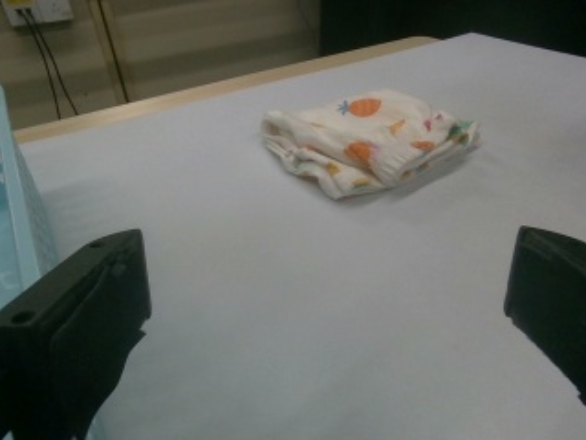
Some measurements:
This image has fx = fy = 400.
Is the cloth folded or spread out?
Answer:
The cloth is folded up.
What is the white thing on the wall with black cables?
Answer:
A power socket
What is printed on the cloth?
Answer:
Colourful fruit shapes
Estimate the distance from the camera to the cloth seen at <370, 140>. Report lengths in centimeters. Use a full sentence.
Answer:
In camera coordinates, the cloth seen at <370, 140> has a depth of 29.3 centimetres.
